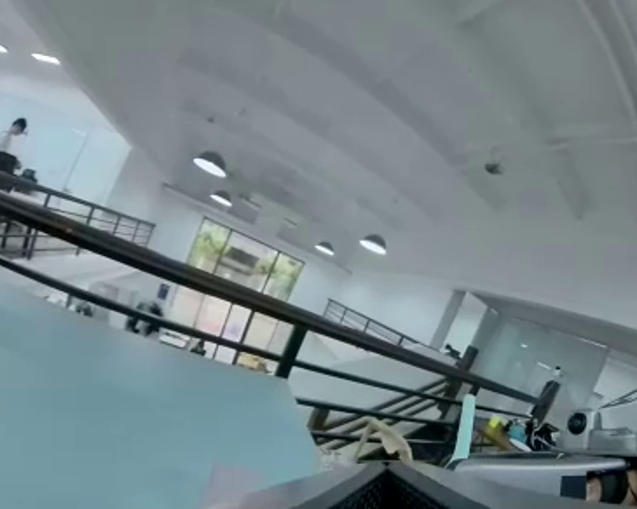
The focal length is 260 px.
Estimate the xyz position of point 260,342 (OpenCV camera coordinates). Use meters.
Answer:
(-1.984, 2.818, 8.518)

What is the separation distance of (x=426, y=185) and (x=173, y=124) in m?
5.241

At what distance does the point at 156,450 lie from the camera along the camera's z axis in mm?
383

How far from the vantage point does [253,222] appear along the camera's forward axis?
7.809 meters

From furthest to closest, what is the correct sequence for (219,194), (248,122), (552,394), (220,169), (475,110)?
(219,194), (248,122), (220,169), (475,110), (552,394)

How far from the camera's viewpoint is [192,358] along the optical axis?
34.09 inches

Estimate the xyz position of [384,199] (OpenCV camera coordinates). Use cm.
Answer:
(129.4, -114.5, 535.0)

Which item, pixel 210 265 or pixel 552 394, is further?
pixel 210 265

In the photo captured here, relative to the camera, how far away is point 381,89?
10.750 ft

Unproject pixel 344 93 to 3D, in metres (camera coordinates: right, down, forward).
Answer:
(0.270, -2.256, 3.618)

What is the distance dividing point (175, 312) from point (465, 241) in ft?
26.798

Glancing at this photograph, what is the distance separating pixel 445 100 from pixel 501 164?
1202 millimetres

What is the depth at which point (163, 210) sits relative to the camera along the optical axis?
7421 millimetres

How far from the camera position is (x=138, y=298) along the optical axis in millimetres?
7423

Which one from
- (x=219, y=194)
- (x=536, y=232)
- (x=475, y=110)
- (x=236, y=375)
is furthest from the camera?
(x=219, y=194)

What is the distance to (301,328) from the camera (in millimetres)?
1121

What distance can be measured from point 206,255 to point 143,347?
23.653ft

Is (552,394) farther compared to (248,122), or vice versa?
(248,122)

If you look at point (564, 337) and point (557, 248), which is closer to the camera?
point (557, 248)

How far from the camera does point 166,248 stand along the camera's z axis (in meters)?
7.297

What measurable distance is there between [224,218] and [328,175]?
12.032 feet

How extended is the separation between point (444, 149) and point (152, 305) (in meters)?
8.318

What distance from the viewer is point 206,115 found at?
510.0cm
